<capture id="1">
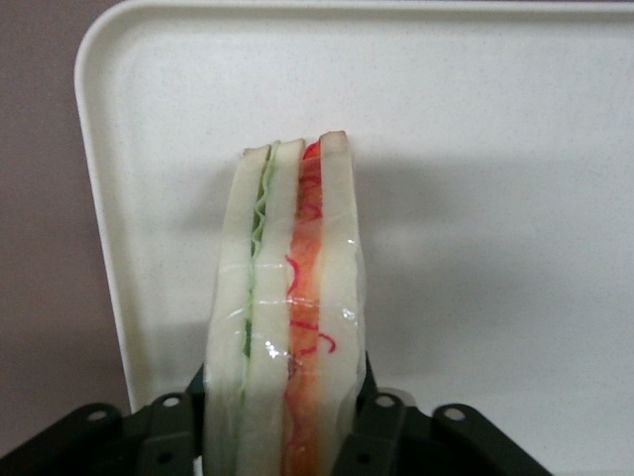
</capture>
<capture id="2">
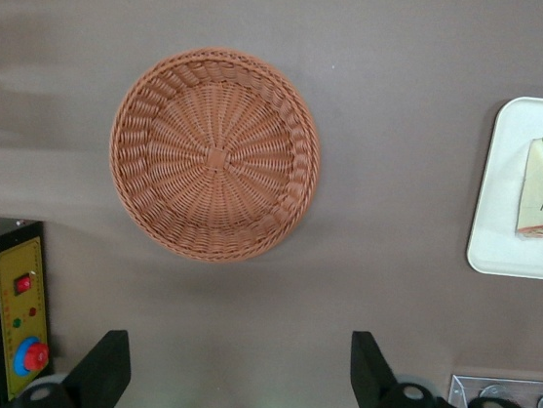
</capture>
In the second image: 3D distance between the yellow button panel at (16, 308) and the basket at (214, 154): 0.369 m
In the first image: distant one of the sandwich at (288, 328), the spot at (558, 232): the spot at (558, 232)
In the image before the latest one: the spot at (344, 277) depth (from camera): 0.117 m
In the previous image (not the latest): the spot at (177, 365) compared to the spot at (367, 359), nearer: the spot at (367, 359)
